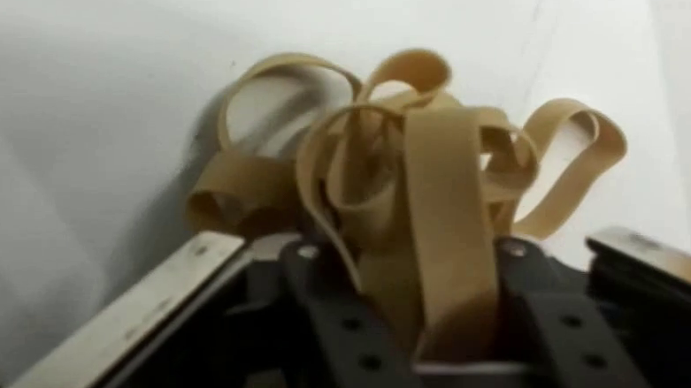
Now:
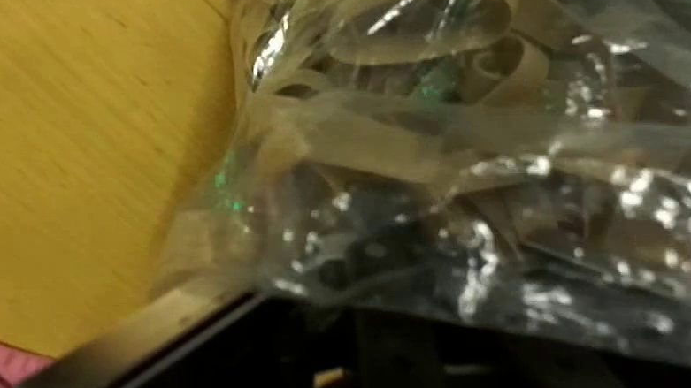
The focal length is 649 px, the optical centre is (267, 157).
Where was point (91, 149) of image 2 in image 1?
out of view
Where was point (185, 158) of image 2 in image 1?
out of view
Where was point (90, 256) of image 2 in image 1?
out of view
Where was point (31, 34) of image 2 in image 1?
out of view
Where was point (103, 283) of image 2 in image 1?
out of view
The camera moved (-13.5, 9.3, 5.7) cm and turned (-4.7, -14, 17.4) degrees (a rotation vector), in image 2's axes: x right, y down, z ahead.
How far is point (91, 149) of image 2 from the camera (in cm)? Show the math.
Same point in image 1: out of view, so can't triangulate
Depth ≈ 29.5 cm
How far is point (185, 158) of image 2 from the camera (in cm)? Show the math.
Same point in image 1: out of view, so can't triangulate
Depth ≈ 30.3 cm
